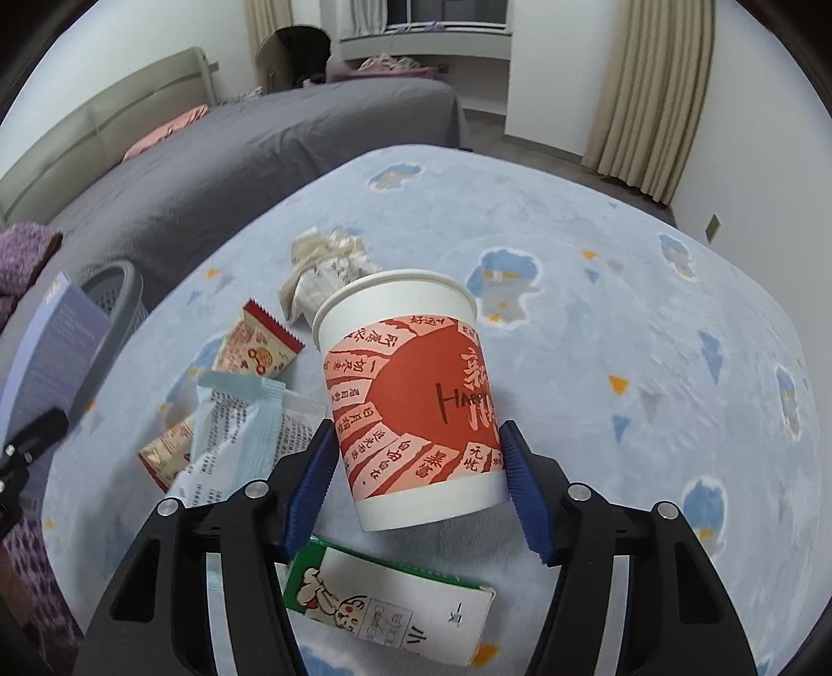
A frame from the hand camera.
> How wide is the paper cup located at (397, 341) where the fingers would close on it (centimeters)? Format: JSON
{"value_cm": 5.4}
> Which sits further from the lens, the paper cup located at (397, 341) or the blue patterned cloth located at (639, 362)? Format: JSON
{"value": "blue patterned cloth"}
